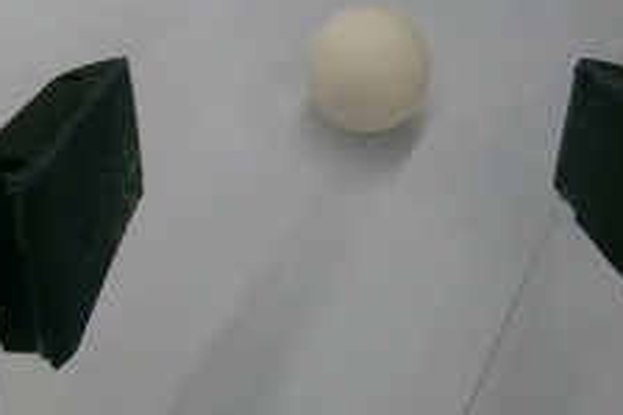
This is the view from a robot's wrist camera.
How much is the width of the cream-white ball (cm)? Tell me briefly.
The real width of the cream-white ball is roughly 3.8 cm.
